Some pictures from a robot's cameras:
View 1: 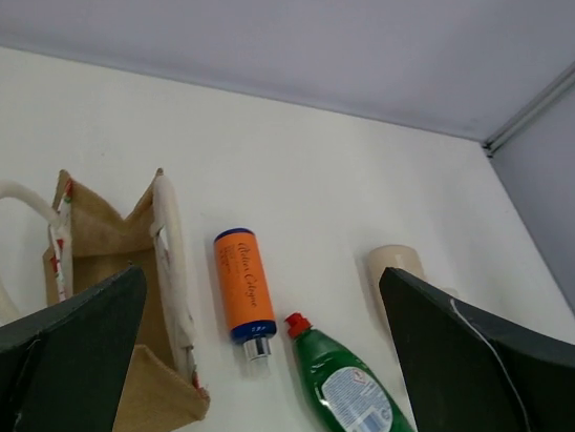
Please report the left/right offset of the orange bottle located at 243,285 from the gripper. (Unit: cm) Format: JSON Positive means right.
{"right_cm": -3.0}
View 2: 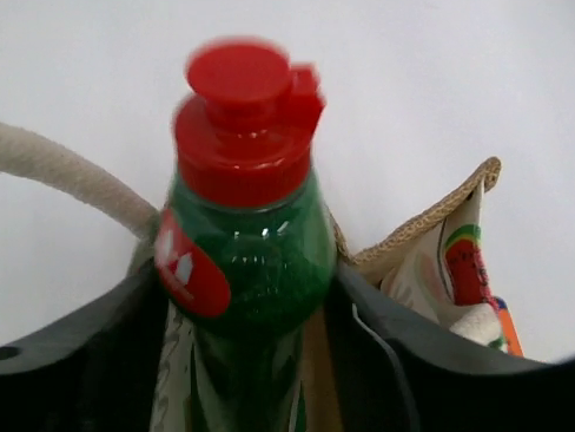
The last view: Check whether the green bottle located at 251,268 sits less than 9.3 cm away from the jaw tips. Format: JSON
{"answer": true}
